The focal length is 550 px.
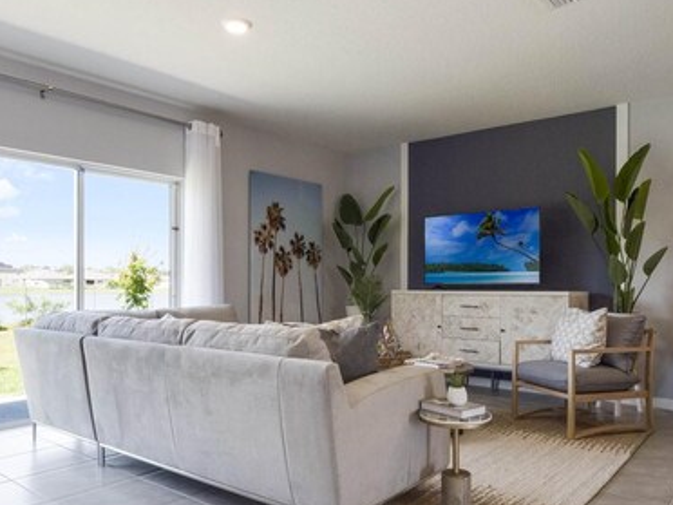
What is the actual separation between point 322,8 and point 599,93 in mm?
2588

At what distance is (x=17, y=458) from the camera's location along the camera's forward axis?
3092 mm

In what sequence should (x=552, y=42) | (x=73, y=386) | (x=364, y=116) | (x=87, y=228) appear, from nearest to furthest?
(x=73, y=386) < (x=552, y=42) < (x=87, y=228) < (x=364, y=116)

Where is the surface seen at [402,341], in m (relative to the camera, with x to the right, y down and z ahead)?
(0.68, 0.93, 5.55)

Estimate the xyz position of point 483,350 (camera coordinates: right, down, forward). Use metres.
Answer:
(1.35, 0.91, 4.95)

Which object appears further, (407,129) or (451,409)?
(407,129)

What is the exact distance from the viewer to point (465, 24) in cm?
333

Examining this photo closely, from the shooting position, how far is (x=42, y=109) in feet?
13.2

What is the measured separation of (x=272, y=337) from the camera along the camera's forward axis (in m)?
2.19

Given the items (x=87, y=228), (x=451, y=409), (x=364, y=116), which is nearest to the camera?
(x=451, y=409)

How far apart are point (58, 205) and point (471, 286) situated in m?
3.76

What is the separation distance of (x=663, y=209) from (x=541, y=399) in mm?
1903

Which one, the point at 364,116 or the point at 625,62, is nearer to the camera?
the point at 625,62

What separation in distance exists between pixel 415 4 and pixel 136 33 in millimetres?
1723

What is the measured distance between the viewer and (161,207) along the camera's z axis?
16.2ft

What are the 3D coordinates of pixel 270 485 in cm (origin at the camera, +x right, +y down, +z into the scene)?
(-27, 95, 215)

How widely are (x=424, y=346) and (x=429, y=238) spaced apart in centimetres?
115

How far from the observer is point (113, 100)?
4461 millimetres

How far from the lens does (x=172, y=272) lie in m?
4.93

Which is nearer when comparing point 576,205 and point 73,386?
point 73,386

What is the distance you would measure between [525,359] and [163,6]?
3805mm

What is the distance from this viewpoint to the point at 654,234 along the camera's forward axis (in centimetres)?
463

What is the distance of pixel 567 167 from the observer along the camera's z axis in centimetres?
507
